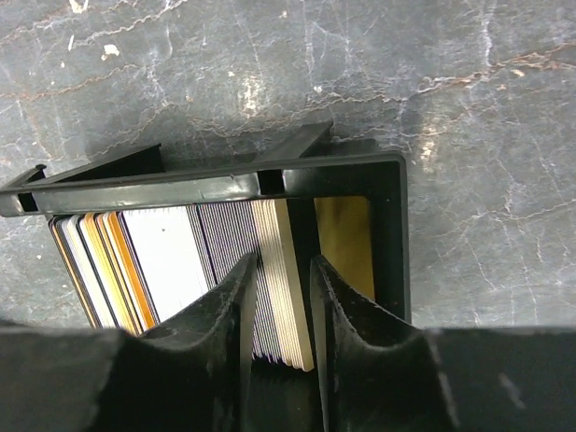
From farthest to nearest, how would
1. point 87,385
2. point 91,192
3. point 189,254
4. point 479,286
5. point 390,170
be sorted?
point 479,286
point 189,254
point 91,192
point 390,170
point 87,385

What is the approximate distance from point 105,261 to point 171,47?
104 millimetres

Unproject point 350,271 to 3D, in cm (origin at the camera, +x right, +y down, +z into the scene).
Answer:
(2.5, 2.2, 14.7)

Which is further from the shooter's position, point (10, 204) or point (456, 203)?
point (456, 203)

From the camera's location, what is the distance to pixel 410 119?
6.25 inches

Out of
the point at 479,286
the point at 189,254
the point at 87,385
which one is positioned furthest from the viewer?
the point at 479,286

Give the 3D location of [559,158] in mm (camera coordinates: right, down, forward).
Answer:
(112, -24, 150)

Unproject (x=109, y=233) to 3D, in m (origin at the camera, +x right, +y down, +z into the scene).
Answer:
(-0.075, 0.007, 0.152)

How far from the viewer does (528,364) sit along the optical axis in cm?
3.2

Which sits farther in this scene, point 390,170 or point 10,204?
point 10,204

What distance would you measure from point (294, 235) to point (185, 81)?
9.7cm

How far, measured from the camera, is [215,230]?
0.473 ft

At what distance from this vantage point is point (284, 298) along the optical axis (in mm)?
151

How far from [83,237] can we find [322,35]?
0.438ft

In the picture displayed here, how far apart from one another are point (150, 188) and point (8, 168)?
0.17 metres

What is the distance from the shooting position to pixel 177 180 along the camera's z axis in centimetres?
11.1

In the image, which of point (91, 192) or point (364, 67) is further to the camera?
point (364, 67)

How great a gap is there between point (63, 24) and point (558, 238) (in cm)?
25.8

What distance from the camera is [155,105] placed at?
186 mm

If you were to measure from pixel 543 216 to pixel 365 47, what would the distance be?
0.353ft

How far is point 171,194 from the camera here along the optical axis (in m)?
0.11

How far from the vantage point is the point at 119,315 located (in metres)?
0.17

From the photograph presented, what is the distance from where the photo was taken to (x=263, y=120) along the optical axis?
175 mm
